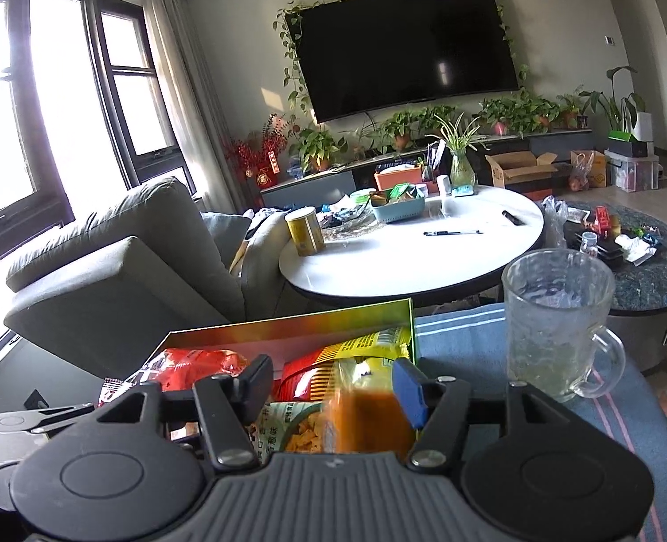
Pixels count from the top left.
How far would I have to move to get from the surface at (483, 166) to the surface at (510, 66) in a straight line?
1) 2.56 metres
2) 0.90 metres
3) 1.52 metres
4) 4.31 metres
=> 2)
Find the depth of the surface at (237, 252).
1) 0.79 metres
2) 1.28 metres
=> 1)
camera-to-surface at (67, 148) minus camera-to-surface at (445, 292)?
1) 0.55 metres
2) 0.30 metres
3) 0.16 metres
=> 1)
What is the distance between the camera and the surface at (510, 66)?
1) 1.87 metres
2) 1.24 metres
3) 0.82 metres
4) 2.84 metres
=> 1)
Work out how far the surface at (483, 166) is from the camera's viewpoint.
1) 0.96 metres
2) 2.05 metres
=> 2)
